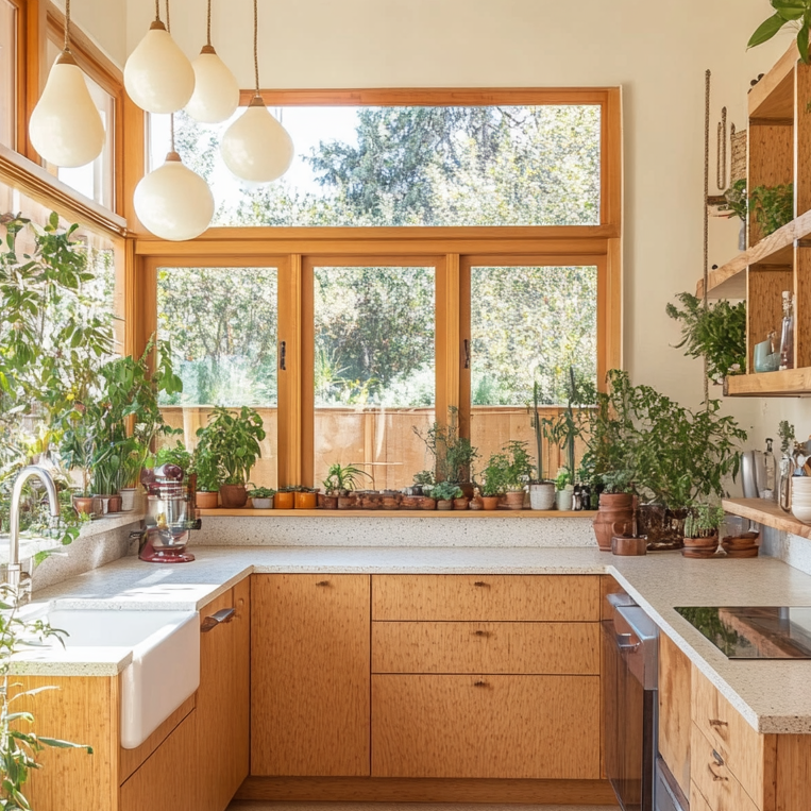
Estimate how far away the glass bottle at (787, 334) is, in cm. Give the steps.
Edge pixels: (787, 290), (786, 369)
Actual size ≈ 22.6 cm
Apparent size = √((787 - 786)² + (369 - 290)²) = 79 px
Focal length ≈ 1130 px
Distance from the camera = focal length · actual size / apparent size = 1130 · 22.6 / 79 = 323.3 cm
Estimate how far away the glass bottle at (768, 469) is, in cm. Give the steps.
Edge pixels: (767, 438), (767, 499)
Actual size ≈ 23.2 cm
Apparent size = 499 - 438 = 61 px
Distance from the camera = focal length · actual size / apparent size = 1130 · 23.2 / 61 = 429.8 cm
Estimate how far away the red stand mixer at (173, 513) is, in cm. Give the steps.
Edge pixels: (171, 463), (168, 563)
Actual size ≈ 37.6 cm
Apparent size = √((171 - 168)² + (563 - 463)²) = 100 px
Distance from the camera = focal length · actual size / apparent size = 1130 · 37.6 / 100 = 424.9 cm
